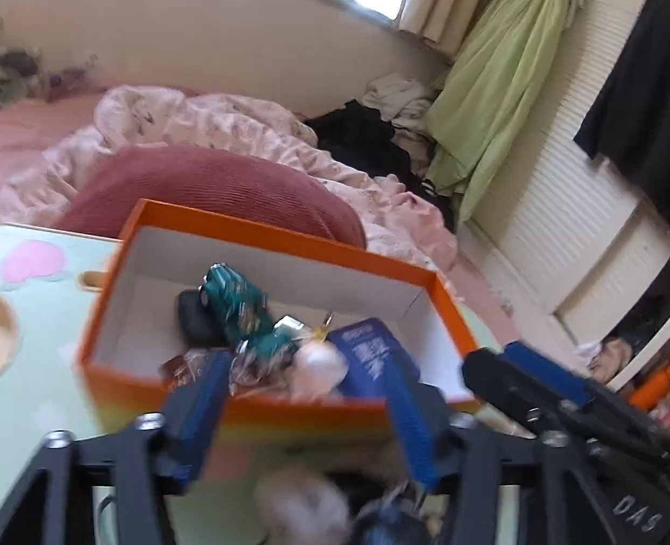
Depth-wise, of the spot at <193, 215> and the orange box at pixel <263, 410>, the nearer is the orange box at pixel <263, 410>.
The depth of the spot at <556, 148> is 33.1 in.
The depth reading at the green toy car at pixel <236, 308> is 7.0 in.
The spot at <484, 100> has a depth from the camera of 36.2 in.
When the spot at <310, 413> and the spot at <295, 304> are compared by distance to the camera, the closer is the spot at <310, 413>.
